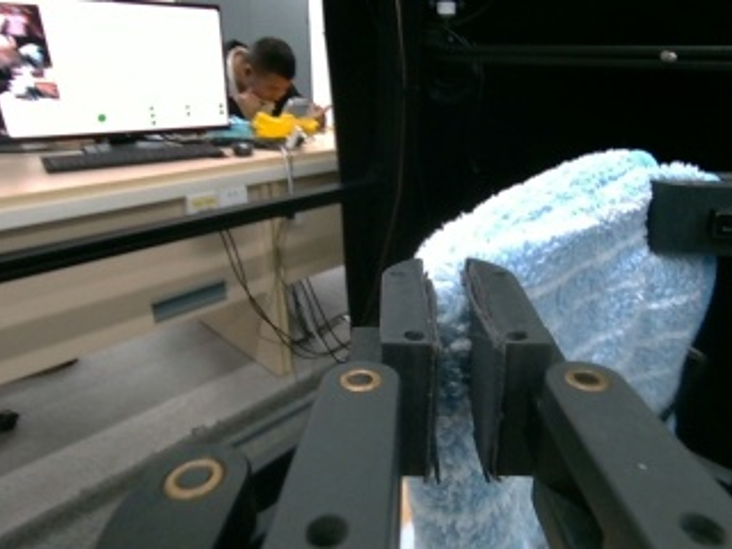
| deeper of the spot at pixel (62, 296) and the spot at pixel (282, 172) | The spot at pixel (282, 172). |
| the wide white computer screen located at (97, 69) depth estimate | 1.36 m. |
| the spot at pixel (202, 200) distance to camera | 1.30 m. |
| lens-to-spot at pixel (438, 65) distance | 1.25 m. |
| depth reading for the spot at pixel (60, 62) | 1.31 m. |
